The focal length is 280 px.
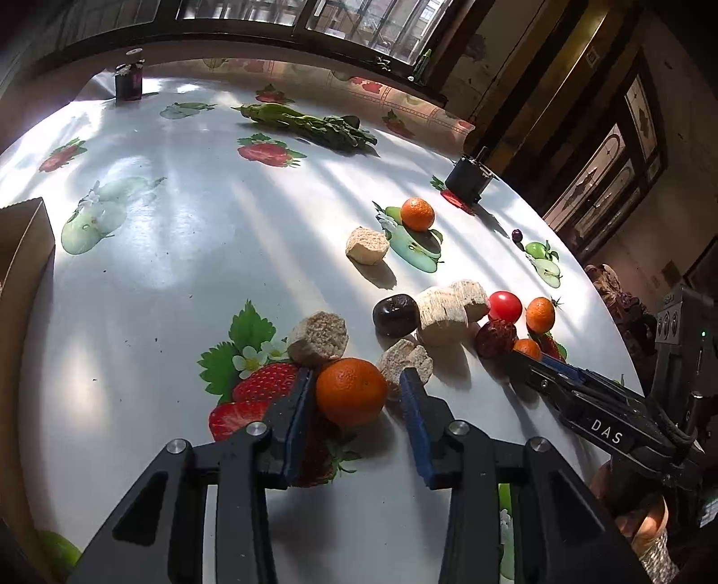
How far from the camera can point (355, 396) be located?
107 mm

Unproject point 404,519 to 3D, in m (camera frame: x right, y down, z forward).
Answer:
(0.022, 0.103, 0.100)

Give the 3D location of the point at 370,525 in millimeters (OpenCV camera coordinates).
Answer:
(6, 100, 94)

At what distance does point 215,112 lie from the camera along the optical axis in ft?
0.912

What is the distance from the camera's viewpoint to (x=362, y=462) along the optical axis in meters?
0.113

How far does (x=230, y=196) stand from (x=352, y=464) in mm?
196

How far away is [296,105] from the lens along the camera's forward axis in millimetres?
393

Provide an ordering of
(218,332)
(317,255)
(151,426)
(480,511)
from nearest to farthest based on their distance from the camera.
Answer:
1. (480,511)
2. (151,426)
3. (218,332)
4. (317,255)

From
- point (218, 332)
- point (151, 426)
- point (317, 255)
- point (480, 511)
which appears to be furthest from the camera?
point (317, 255)

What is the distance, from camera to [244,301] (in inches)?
5.50

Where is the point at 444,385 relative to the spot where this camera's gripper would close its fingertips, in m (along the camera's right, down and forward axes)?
(0.053, 0.016, 0.028)

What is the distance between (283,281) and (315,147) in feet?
0.729

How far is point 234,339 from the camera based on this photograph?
125 mm

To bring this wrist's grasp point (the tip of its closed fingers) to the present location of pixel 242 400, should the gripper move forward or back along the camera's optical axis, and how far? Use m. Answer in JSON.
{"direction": "back", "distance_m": 0.020}

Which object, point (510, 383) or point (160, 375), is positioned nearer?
point (160, 375)

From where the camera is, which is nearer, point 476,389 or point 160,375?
point 160,375

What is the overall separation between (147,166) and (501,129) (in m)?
1.467

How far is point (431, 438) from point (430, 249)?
20.0 cm

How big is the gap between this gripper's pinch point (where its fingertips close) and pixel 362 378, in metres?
0.021

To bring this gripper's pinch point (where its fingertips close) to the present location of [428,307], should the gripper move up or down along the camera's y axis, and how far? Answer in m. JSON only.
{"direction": "up", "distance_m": 0.032}

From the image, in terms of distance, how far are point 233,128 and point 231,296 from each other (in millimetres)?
255

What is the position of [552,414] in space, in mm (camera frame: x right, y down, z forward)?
(167, 96, 181)

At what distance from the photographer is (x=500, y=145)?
1076 millimetres

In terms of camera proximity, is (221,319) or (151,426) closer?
(151,426)

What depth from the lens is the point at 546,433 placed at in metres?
0.166

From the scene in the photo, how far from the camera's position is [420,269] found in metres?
0.218

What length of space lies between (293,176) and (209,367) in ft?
0.623
